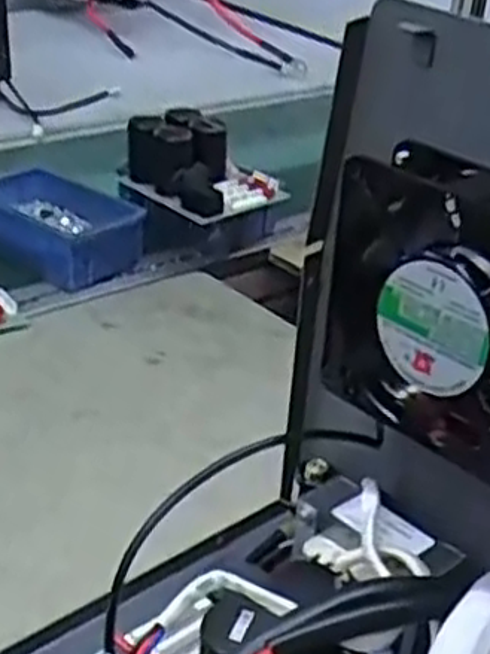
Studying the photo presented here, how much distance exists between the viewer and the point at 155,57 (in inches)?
66.30

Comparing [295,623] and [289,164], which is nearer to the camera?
[295,623]

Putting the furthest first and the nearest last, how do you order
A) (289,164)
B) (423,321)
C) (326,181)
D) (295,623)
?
(289,164)
(326,181)
(423,321)
(295,623)

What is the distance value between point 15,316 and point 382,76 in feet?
1.43

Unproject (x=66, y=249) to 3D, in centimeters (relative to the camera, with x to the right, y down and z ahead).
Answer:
(-15.1, -6.2, 84.3)

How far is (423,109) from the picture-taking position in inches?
17.33

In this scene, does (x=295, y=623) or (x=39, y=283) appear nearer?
(x=295, y=623)

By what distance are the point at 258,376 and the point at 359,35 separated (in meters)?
0.33

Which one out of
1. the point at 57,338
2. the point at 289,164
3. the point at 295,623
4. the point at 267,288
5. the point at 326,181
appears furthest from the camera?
the point at 289,164

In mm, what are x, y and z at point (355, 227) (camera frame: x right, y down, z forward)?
(50, -44, 446)

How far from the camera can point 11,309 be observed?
79.8 centimetres

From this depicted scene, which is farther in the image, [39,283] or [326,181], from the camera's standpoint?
[39,283]

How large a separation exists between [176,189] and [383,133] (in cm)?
46.1

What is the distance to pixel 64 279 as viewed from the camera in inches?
33.34

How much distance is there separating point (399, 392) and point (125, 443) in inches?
10.66

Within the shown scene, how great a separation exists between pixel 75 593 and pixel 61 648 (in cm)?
6.0

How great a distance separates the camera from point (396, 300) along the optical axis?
1.428ft

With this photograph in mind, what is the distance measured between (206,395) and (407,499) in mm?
257

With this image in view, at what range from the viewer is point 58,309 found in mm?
826

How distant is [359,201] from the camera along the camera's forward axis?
0.44m

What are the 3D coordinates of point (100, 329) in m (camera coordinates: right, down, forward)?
(-0.118, 0.005, 0.803)

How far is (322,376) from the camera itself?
485mm

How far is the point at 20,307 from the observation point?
0.81m
